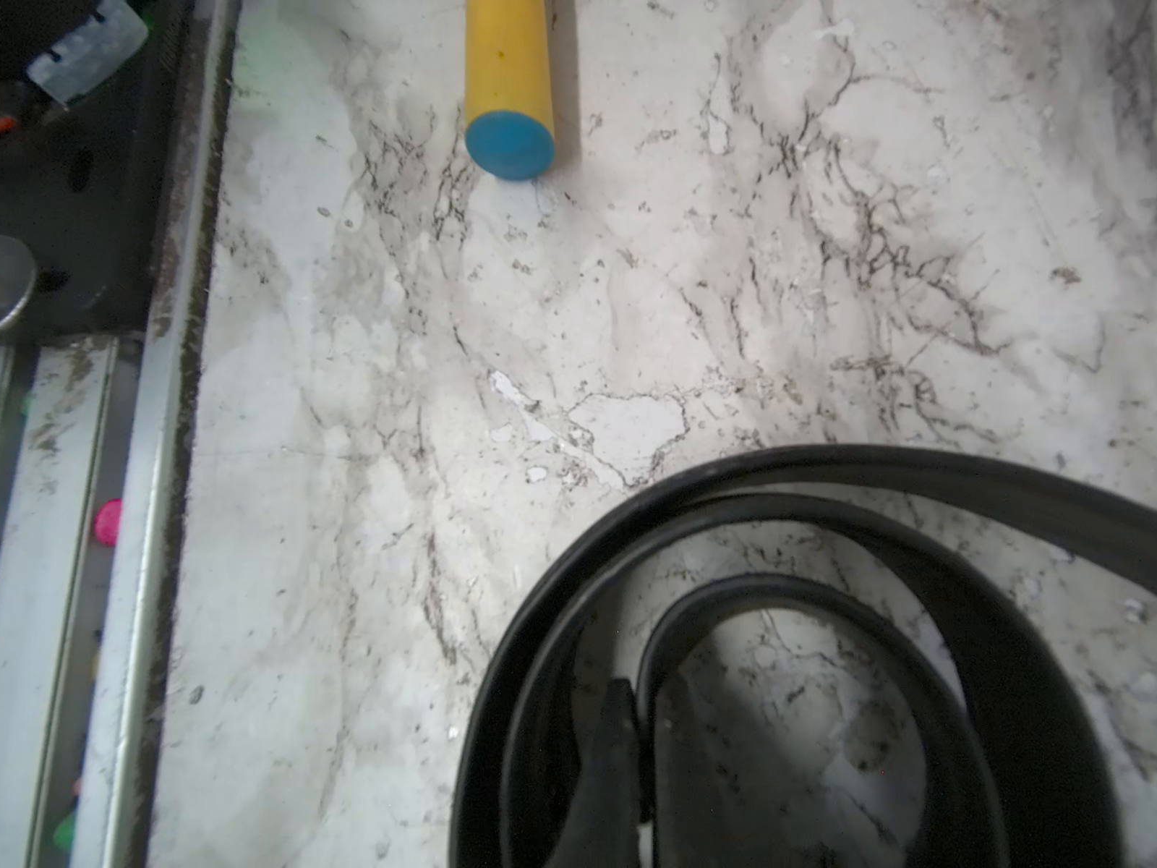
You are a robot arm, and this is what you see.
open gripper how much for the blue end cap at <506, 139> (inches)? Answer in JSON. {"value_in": 1.0}
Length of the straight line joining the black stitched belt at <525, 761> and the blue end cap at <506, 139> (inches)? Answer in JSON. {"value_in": 5.8}
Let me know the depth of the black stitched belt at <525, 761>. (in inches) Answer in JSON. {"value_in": 4.3}
